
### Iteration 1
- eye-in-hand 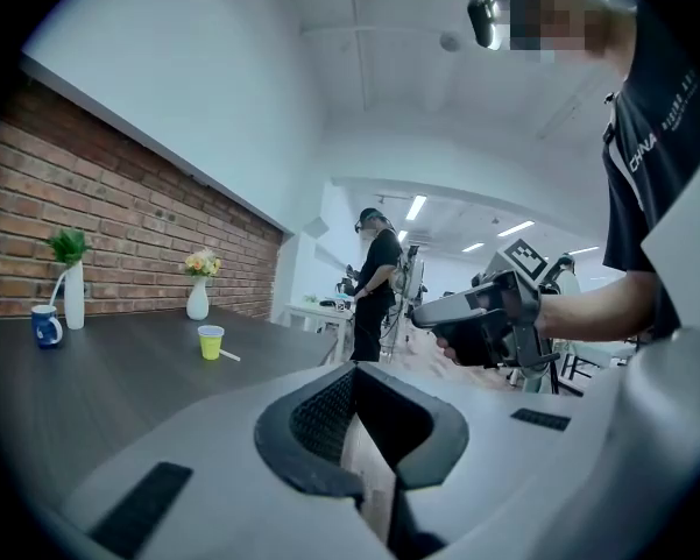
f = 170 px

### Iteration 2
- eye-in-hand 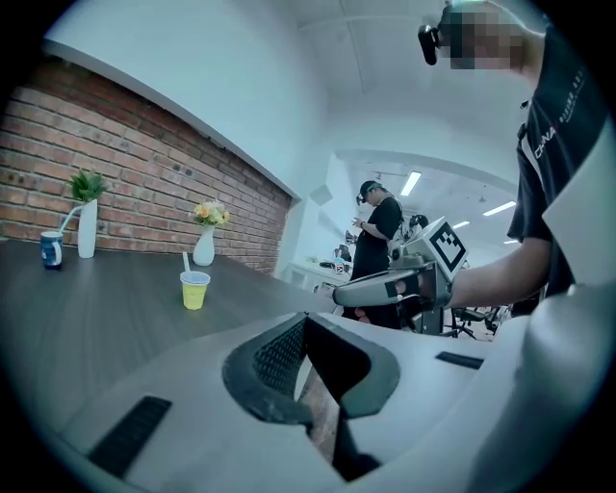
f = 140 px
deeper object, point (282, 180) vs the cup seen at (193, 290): point (282, 180)
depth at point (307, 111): 122 centimetres
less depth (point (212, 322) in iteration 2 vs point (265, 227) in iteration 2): point (212, 322) in iteration 2
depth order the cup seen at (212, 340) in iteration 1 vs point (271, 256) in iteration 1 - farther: point (271, 256) in iteration 1
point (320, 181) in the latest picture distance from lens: 147 centimetres
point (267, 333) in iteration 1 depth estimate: 73 centimetres
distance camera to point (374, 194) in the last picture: 123 centimetres
